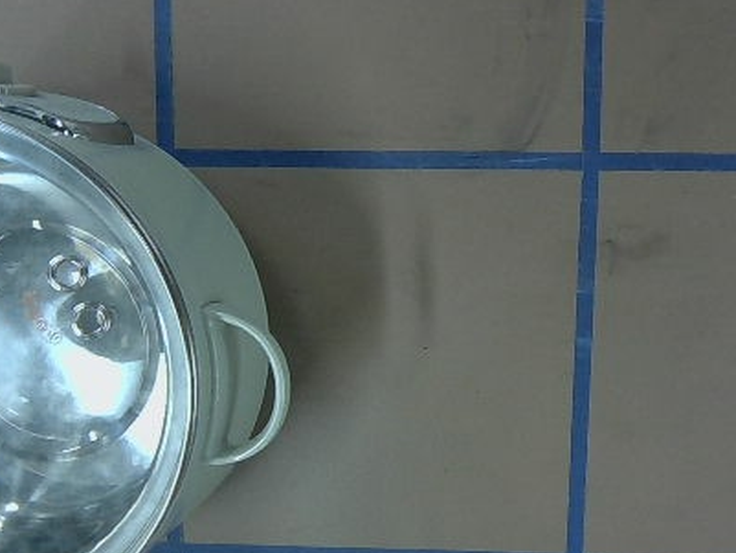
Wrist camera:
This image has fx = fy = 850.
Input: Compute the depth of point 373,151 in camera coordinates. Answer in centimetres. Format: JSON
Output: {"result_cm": 48.7}
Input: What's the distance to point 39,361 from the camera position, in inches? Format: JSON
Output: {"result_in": 18.4}
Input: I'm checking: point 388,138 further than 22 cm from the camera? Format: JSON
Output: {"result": true}
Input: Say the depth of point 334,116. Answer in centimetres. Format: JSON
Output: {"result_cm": 48.8}
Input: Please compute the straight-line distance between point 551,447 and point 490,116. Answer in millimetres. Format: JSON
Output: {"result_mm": 195}
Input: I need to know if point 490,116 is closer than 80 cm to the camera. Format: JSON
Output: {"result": true}
